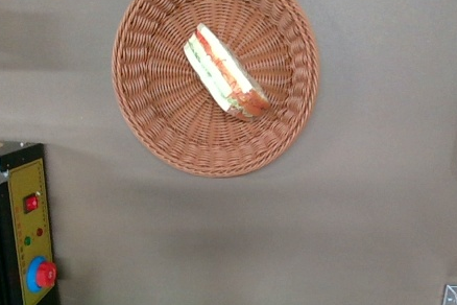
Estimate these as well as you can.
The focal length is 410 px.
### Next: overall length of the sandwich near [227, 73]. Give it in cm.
14.4 centimetres.

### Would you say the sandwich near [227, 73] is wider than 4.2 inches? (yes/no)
No.

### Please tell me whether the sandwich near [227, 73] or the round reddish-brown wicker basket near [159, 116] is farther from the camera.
The round reddish-brown wicker basket.

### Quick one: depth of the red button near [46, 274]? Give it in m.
0.649 metres.

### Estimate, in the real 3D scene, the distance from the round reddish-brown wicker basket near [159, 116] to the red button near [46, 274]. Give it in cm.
31.3 centimetres.

